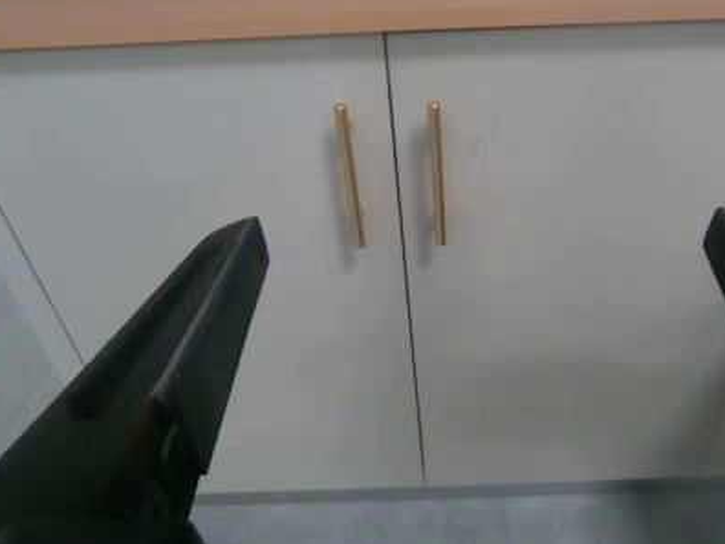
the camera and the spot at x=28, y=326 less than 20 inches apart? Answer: nope
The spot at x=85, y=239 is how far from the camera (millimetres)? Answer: 659 millimetres
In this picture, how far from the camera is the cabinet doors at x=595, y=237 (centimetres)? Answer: 59.6 centimetres
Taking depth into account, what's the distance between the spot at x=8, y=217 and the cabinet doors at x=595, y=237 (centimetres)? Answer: 59.9 centimetres
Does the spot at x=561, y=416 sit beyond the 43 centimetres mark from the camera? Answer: yep
